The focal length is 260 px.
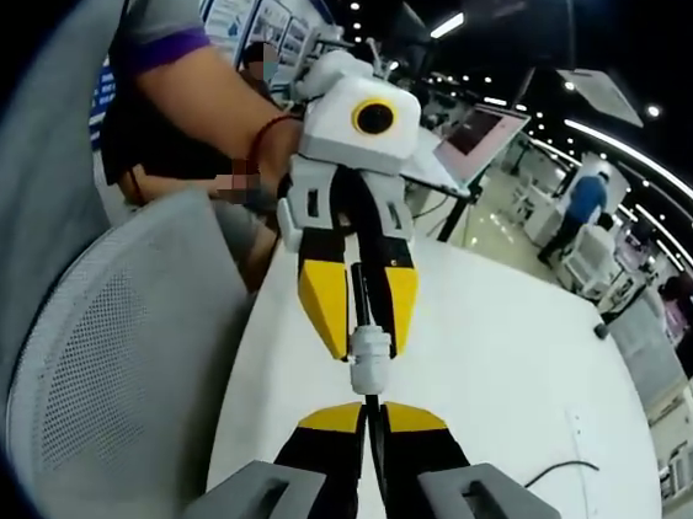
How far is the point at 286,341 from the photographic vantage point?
30.9 centimetres

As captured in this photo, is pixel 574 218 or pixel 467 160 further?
pixel 574 218

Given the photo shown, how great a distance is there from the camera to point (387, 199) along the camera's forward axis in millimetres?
175

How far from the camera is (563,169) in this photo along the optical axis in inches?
151.27

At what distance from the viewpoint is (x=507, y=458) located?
23.0 centimetres

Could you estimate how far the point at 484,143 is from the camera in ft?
1.715

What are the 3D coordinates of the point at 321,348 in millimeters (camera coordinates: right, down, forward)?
(-32, 112, 316)

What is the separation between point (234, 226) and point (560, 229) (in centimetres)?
353.2

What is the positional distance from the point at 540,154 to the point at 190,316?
635.5cm

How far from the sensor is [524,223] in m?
3.499

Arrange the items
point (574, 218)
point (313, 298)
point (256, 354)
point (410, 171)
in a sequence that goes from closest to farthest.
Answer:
point (313, 298) → point (256, 354) → point (410, 171) → point (574, 218)

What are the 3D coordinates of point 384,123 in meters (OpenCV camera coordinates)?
(0.023, -0.087, 0.150)

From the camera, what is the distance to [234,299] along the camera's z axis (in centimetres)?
32.7

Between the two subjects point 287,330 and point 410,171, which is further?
point 410,171

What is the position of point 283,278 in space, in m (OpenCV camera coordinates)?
(-0.096, 0.028, 0.391)

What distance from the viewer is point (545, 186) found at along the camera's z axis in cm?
415.2

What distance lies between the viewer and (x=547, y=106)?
337.6 centimetres

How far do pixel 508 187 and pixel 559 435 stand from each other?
5416 mm

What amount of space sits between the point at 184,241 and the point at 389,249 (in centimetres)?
21.6

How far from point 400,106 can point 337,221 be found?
0.279ft

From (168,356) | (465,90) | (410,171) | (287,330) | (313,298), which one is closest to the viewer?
(313,298)

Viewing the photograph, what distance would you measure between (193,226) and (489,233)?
3398mm

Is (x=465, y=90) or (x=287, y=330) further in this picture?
(x=465, y=90)
